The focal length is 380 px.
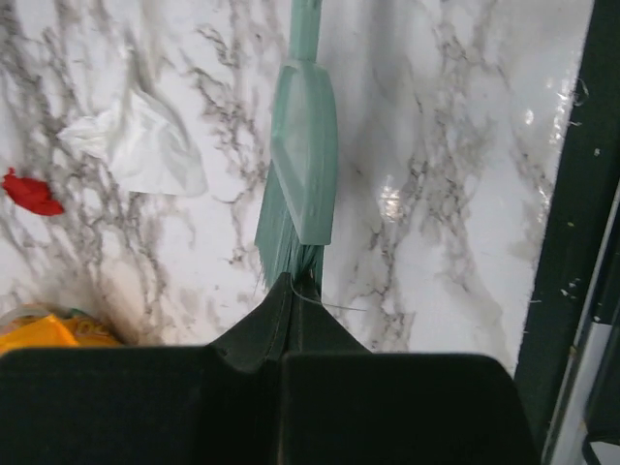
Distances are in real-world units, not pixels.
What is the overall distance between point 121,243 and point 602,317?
37.8 cm

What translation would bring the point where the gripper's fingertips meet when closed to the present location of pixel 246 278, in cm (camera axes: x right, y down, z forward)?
(-4.8, 1.6, 16.6)

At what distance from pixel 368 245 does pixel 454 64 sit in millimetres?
122

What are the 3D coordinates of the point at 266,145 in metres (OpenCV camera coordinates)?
(-0.031, -0.063, 0.260)

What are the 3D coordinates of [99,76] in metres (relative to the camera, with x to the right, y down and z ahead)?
(-0.162, -0.122, 0.284)

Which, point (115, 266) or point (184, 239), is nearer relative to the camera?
point (184, 239)

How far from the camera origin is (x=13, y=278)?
441mm

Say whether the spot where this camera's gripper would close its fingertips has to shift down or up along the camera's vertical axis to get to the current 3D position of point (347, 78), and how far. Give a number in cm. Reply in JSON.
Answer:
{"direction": "up", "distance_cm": 11.3}

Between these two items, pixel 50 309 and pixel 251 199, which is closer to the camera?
pixel 251 199

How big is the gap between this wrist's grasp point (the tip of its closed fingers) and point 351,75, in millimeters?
139

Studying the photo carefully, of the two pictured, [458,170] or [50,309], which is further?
[50,309]

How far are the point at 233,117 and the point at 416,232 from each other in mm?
146

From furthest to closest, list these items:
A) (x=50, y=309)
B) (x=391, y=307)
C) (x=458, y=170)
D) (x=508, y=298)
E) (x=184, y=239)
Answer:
1. (x=50, y=309)
2. (x=184, y=239)
3. (x=391, y=307)
4. (x=508, y=298)
5. (x=458, y=170)

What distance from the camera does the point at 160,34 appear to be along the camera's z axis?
254mm

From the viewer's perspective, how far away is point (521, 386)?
0.270 metres

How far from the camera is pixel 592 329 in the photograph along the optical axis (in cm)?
23.8

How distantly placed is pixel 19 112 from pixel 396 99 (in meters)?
0.325

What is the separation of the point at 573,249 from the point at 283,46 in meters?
0.213

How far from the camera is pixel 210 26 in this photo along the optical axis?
24.0 centimetres

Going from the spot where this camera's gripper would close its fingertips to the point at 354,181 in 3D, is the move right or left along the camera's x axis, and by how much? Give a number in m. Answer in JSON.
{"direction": "right", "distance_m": 0.033}

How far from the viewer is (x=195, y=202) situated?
11.87 inches

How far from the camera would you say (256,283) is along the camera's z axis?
313 mm

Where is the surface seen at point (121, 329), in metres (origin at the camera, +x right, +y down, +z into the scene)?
(-0.206, 0.100, 0.406)

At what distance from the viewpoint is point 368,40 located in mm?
212

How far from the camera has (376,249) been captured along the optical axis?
0.863 ft

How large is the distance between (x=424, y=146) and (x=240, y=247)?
160mm

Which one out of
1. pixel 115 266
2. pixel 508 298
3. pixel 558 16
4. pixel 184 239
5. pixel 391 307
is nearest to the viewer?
pixel 558 16
